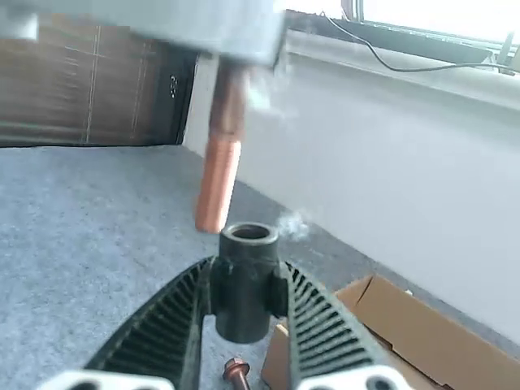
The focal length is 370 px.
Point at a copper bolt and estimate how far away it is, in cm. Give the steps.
Position in the image: (236, 369)
Opposite edges: (223, 373), (246, 373)
Size in the image = 246 − 223 = 23 px
Real size ≈ 1.7 cm
Depth = focal length × real size / size in the image = 370 × 1.7 / 23 = 27.3 cm
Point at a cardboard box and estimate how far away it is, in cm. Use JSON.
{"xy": [437, 353], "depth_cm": 32.7}
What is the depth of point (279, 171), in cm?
62.7
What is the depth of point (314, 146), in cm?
57.6
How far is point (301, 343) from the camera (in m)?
0.088
